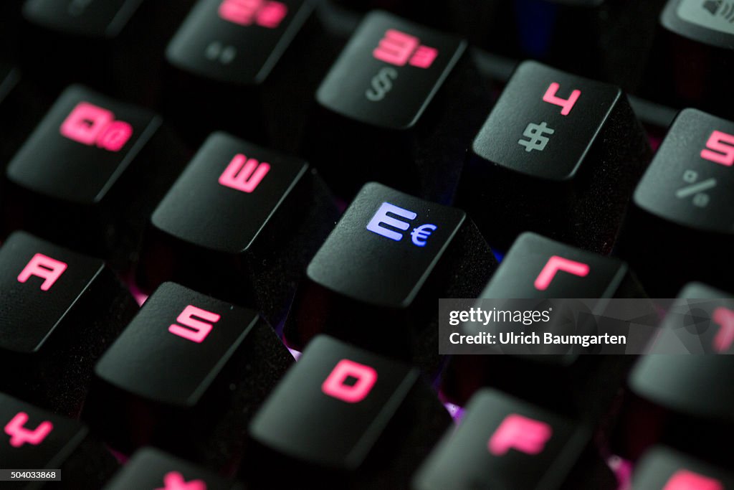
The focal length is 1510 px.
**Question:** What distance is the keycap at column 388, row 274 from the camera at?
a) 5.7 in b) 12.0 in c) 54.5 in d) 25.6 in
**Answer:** a

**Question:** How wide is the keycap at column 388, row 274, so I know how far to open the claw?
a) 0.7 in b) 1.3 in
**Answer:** a

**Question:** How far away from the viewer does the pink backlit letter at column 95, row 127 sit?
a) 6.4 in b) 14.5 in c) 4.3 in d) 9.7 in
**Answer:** a

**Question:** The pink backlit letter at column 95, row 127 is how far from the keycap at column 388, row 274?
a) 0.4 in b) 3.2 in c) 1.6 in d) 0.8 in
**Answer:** c

